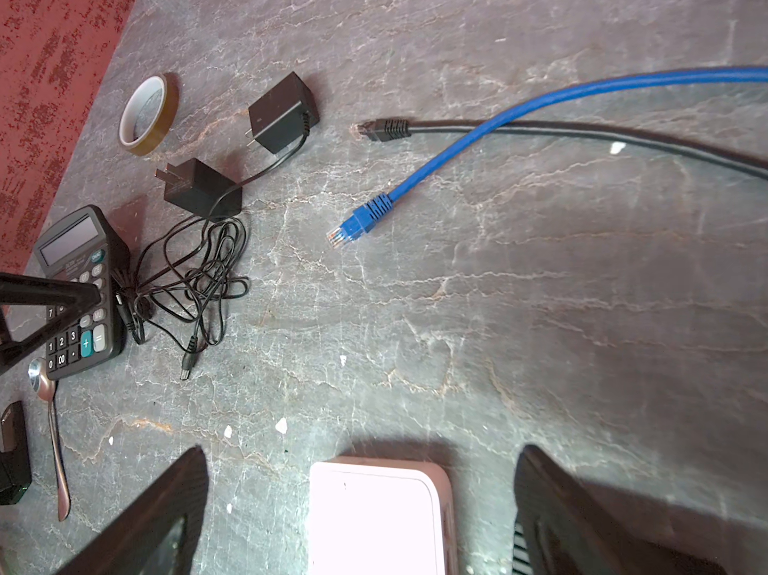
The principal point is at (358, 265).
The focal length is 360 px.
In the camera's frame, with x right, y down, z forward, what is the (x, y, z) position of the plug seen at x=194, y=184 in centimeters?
(-12.3, -5.5, 27.2)

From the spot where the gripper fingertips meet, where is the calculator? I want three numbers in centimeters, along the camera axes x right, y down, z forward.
(-28.6, -6.2, 27.9)

